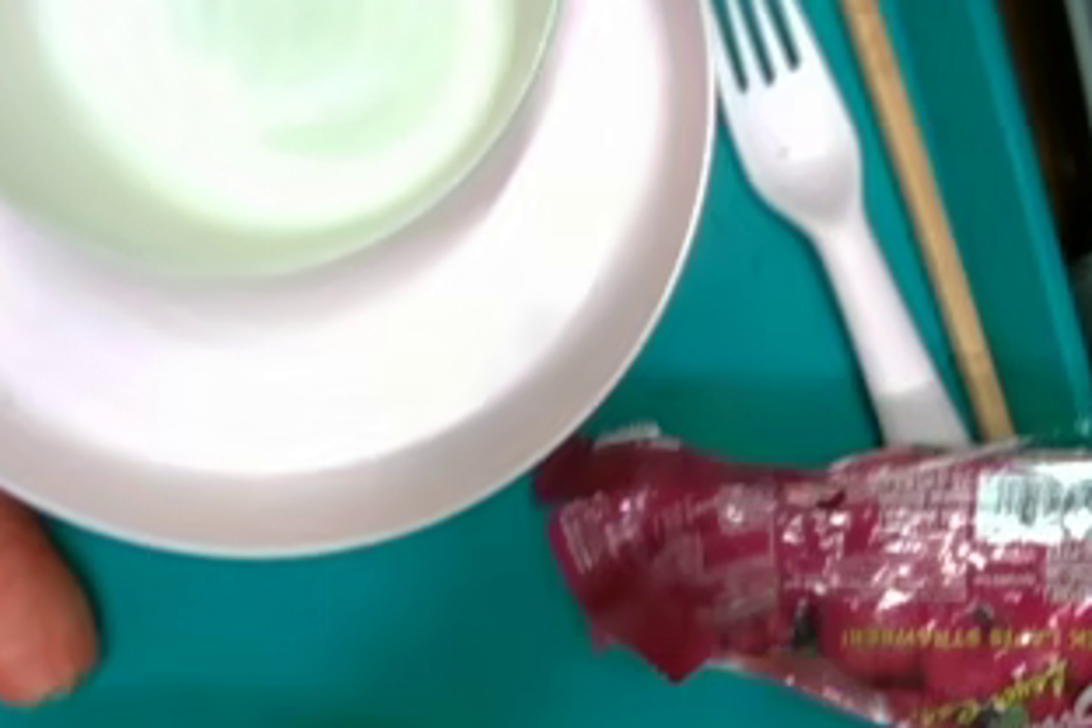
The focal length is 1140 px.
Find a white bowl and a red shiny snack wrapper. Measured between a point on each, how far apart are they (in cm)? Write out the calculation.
White bowl: pixel (215, 75), depth ~ 23.3 cm
Red shiny snack wrapper: pixel (939, 586), depth ~ 22.8 cm
Difference in the image plane ~ 18.1 cm
Depth difference = 23.3 - 22.8 = 0.5 cm
Total distance = sqrt(difference in the image plane**2 + depth difference**2) = sqrt(18.1**2 + 0.5**2) = 18.1 cm
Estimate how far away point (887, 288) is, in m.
0.247
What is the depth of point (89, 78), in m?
0.229
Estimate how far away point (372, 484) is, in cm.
24.1
